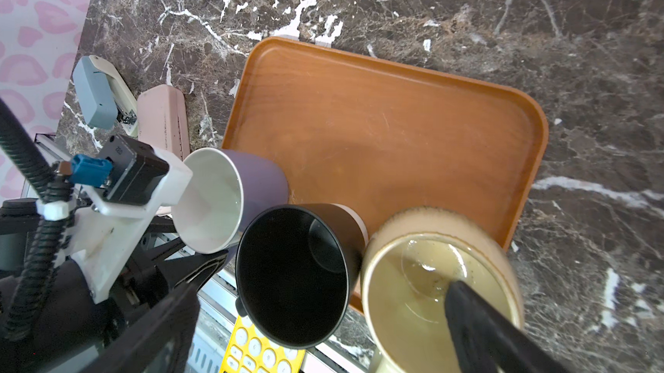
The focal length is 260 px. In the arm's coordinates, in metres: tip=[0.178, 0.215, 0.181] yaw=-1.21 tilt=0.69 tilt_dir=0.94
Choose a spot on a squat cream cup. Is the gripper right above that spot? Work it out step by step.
Squat cream cup: at (412, 237)
Where the gripper would land: (372, 240)
Offset right in the image ≈ 0.027 m
Offset up in the image ≈ 0.007 m
Image right, in the arm's axes = (cos(yaw), sin(yaw)) = (cos(-1.21), sin(-1.21)) = (0.353, -0.936)
Image up, in the arm's axes = (-sin(yaw), cos(yaw)) = (0.936, 0.353)
Move = offset right × image right + offset up × image up = 0.027 × (0.353, -0.936) + 0.007 × (0.936, 0.353) = (0.016, -0.023) m
Target = tip + move = (0.178, 0.215) + (0.016, -0.023) = (0.194, 0.192) m
Distance to move = √(0.016² + (-0.023)²) = 0.028 m
Lined up (within 0.02 m)? 0.028 ≥ 0.02, so no
